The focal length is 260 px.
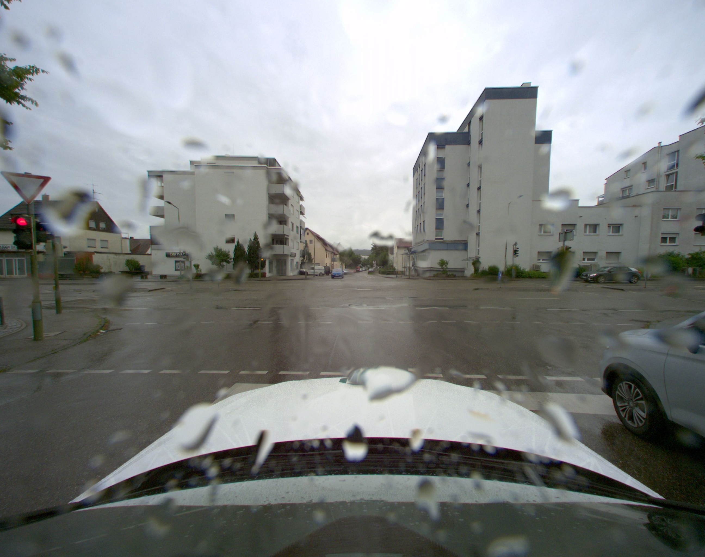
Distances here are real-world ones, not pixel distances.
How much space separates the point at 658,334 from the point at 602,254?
3944 centimetres

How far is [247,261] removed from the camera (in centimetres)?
3346

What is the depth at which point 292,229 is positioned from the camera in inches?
1696

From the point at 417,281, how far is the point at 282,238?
22.6m

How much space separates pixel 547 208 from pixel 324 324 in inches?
1341

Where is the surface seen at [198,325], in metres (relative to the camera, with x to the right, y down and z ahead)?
(-5.25, 1.59, 8.70)

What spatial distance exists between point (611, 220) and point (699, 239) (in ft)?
29.7

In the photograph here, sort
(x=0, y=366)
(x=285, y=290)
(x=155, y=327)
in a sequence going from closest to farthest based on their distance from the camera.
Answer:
1. (x=0, y=366)
2. (x=155, y=327)
3. (x=285, y=290)

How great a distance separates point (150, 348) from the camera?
6.08m

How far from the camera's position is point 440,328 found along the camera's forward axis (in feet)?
25.6

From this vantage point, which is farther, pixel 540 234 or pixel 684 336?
pixel 540 234

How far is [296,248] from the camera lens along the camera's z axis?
45.3m

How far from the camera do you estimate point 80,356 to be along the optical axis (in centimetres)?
545

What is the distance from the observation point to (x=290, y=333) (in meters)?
7.35

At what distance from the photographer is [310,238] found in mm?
66045

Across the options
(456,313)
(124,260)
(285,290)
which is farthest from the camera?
(124,260)

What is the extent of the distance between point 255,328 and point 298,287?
46.9 feet

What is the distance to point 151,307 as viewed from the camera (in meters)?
13.5

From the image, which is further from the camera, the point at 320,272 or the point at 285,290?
the point at 320,272

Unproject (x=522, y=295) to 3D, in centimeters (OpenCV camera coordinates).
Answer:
(1015, 114, 1624)

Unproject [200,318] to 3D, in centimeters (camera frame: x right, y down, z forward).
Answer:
(-621, 161, 1043)

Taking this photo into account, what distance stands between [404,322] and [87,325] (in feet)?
35.1

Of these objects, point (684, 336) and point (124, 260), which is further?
point (124, 260)
